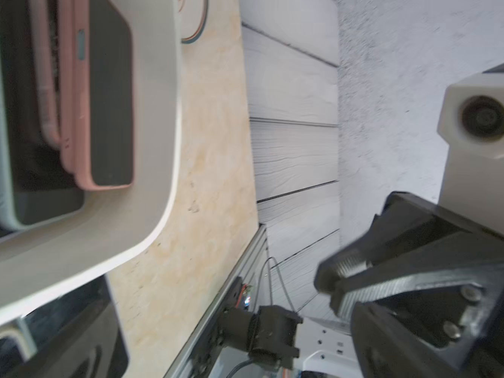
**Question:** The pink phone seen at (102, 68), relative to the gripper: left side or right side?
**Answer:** Easy: left.

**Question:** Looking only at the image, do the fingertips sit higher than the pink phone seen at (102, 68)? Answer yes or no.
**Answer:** No.

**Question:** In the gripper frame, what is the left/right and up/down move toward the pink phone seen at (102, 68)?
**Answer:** Move 9.3 centimetres left and 6.2 centimetres up.

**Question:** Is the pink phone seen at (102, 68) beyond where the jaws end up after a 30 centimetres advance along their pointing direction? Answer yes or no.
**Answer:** No.

